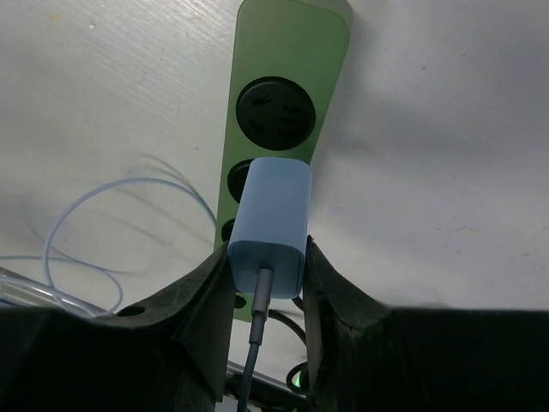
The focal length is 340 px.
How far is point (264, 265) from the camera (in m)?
0.119
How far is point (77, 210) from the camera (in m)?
0.273
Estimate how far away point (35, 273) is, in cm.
36.0
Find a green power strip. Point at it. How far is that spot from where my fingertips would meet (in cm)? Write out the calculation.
Where the fingertips would meet: pixel (269, 246), depth: about 14.9 cm
Green power strip: pixel (290, 40), depth: about 13.0 cm
Forward = object depth - fingertip depth = 13.0 - 14.9 = -1.9 cm
Right of the fingertips: about 0.9 cm
Down from the fingertips: about -8.2 cm
Straight-line distance = sqrt(forward^2 + right^2 + down^2) = sqrt((-1.9)^2 + 0.9^2 + (-8.2)^2) = 8.5 cm
